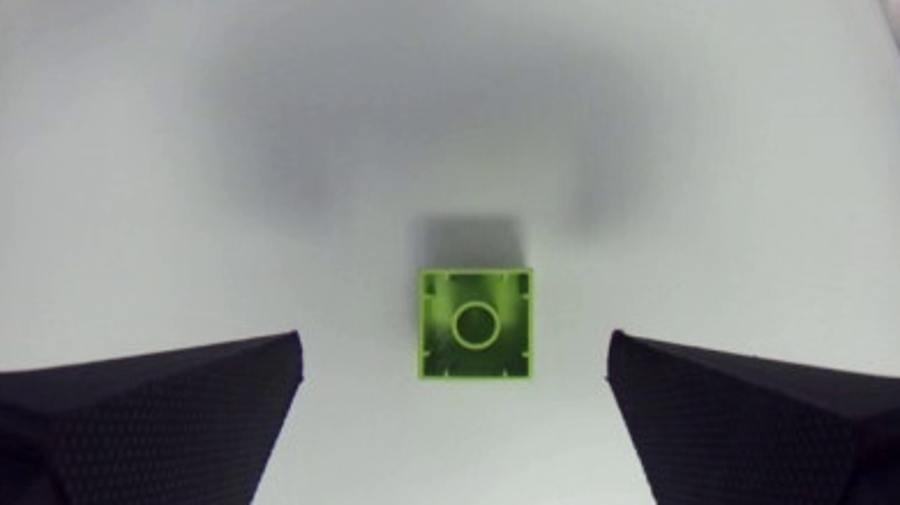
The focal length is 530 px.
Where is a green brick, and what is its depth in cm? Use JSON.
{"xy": [474, 298], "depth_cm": 15.1}
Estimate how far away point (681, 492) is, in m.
0.073
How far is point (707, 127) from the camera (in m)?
0.167
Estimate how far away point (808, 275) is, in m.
0.157
